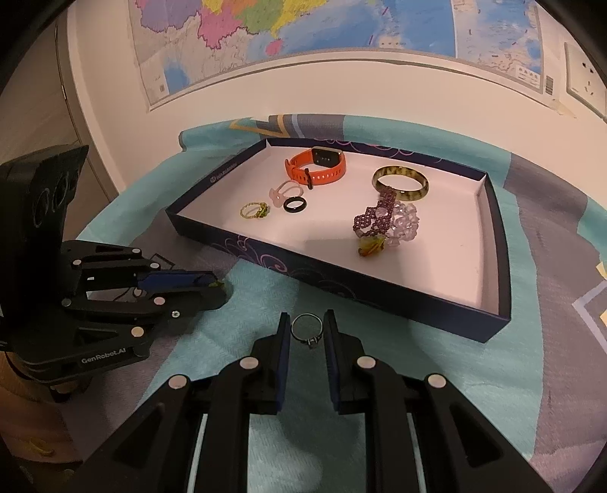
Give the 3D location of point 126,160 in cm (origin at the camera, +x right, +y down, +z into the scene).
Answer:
(-87.3, -49.6, 80.5)

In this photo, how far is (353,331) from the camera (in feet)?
0.445

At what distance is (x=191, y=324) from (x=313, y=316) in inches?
3.59

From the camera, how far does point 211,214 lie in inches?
9.34

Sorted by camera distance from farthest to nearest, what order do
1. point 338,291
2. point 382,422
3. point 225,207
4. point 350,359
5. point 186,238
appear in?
1. point 225,207
2. point 186,238
3. point 338,291
4. point 350,359
5. point 382,422

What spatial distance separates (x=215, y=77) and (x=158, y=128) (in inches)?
13.32

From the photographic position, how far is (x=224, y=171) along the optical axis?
26.2 cm

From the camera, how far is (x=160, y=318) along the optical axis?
0.111m

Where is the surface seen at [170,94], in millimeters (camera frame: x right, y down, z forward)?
(-356, -445, 418)

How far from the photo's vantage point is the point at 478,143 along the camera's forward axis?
222 millimetres

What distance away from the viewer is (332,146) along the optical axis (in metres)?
0.268

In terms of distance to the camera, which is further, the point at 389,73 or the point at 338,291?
the point at 389,73

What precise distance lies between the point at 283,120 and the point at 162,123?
1.518ft

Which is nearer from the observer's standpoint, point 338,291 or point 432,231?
point 338,291

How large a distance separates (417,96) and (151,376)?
1.394ft

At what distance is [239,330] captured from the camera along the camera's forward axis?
0.481 ft

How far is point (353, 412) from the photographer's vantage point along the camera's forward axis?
0.224 ft

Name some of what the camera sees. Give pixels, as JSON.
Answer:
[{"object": "map", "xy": [303, 30]}, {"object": "thin silver ring", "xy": [307, 331]}]
